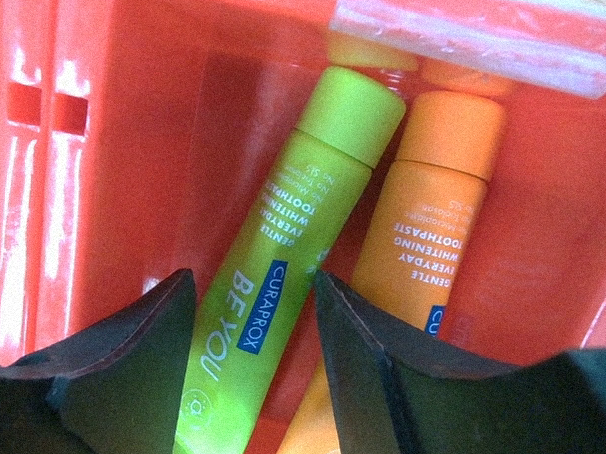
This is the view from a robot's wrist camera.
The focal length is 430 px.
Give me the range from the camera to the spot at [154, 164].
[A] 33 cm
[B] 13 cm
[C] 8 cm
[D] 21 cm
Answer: [B] 13 cm
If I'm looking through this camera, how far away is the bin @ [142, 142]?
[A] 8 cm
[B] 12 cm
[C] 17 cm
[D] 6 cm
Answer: [B] 12 cm
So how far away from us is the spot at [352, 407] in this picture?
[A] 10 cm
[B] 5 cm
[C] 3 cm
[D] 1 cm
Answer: [A] 10 cm
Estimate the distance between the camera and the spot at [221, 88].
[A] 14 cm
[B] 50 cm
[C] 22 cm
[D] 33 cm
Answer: [A] 14 cm
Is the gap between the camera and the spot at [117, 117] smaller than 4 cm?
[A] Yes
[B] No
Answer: [B] No
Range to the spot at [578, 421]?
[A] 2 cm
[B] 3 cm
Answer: [B] 3 cm
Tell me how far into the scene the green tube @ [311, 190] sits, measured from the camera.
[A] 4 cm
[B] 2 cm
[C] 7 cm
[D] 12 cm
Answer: [D] 12 cm
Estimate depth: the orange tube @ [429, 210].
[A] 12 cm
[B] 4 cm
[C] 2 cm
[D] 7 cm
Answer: [A] 12 cm
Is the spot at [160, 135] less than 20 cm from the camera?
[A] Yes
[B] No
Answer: [A] Yes
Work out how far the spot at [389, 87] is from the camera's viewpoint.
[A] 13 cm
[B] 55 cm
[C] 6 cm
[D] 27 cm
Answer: [A] 13 cm
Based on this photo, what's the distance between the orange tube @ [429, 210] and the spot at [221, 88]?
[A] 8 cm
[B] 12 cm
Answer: [A] 8 cm
